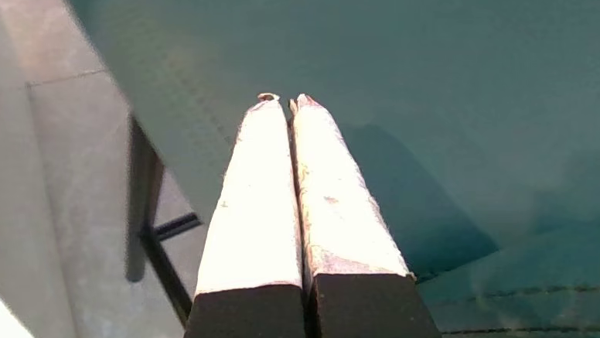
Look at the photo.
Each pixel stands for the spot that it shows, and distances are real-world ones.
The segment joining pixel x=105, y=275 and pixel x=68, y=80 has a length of 42.1 centimetres.
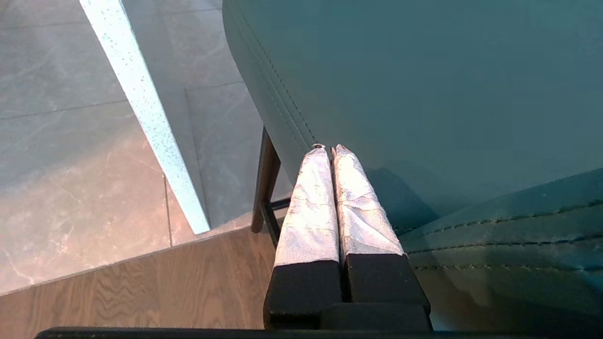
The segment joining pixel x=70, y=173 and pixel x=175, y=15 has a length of 101.2 centimetres.
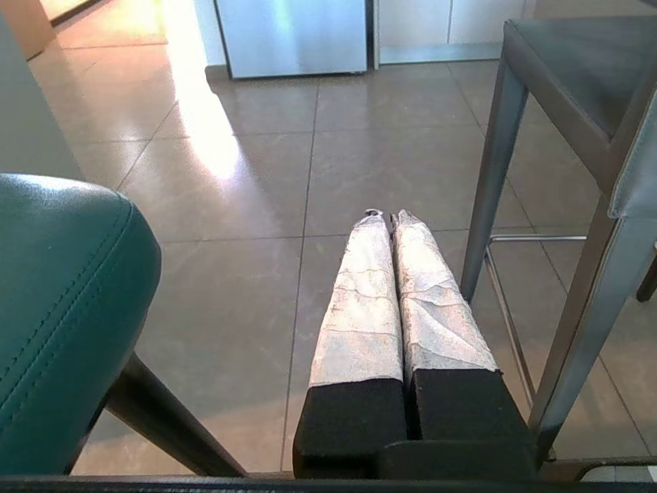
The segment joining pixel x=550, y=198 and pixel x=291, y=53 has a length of 126.3 centimetres.
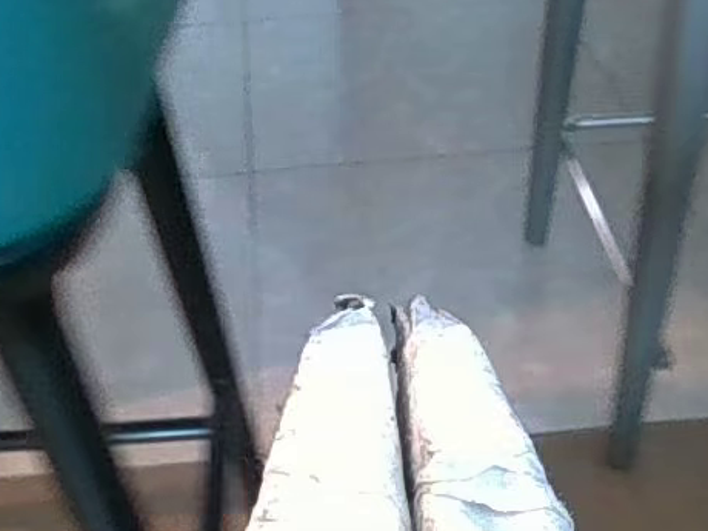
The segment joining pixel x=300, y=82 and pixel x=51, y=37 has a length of 142.8 centimetres.
